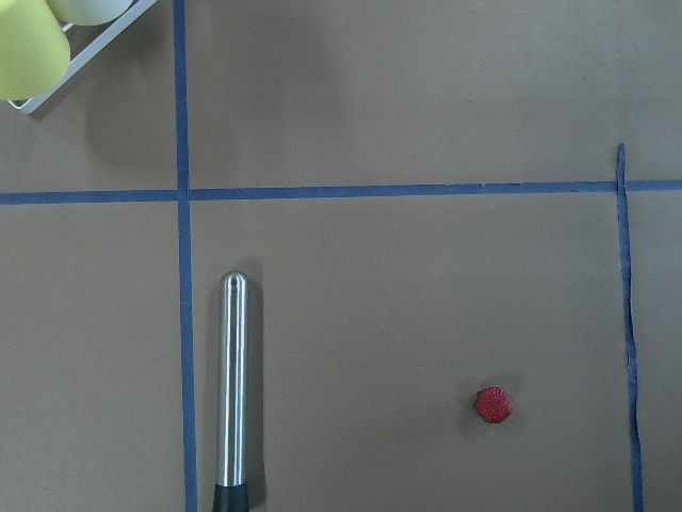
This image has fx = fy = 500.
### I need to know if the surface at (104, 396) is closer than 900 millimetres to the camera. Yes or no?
yes

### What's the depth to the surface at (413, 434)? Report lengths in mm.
436 millimetres

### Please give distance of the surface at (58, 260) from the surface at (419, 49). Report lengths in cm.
36.5 centimetres

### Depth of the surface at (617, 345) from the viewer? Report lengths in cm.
45.6 centimetres

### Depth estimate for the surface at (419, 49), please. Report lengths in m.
0.451 metres

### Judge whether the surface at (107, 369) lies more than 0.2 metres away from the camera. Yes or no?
yes

